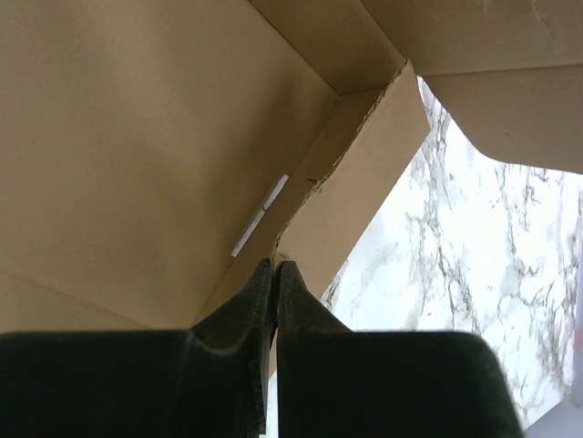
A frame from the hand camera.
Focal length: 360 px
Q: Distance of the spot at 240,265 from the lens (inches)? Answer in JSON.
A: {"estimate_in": 8.3}
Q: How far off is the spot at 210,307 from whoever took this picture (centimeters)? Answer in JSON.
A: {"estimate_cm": 21.6}
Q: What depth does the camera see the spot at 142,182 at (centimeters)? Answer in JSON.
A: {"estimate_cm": 19.4}
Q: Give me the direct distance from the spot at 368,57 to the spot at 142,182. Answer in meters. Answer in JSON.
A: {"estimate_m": 0.134}
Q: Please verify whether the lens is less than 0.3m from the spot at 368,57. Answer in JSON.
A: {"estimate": true}
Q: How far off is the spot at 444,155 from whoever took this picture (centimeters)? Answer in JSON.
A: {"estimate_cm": 29.8}
